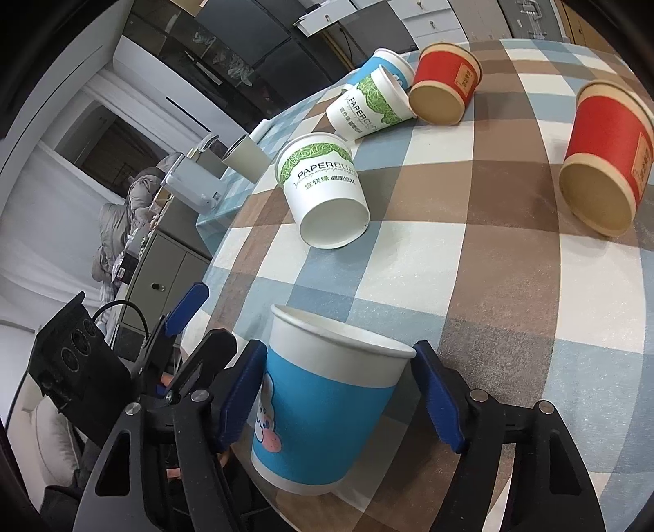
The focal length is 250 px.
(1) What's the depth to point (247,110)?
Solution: 2.059 meters or so.
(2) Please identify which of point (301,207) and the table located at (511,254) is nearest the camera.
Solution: The nearer one is the table located at (511,254).
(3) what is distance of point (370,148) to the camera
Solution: Maybe 0.243 meters.
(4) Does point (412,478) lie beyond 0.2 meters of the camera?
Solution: No.
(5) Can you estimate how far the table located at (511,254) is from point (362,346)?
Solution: Somewhere around 0.109 meters.
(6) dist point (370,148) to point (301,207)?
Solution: Approximately 0.135 meters.
